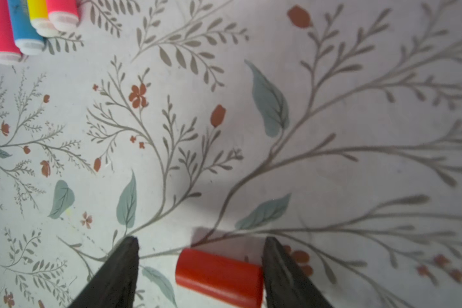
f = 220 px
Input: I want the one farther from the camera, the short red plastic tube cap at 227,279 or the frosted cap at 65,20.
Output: frosted cap
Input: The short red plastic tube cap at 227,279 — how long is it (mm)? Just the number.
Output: 40
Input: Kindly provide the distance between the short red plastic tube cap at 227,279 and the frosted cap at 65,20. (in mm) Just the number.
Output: 155
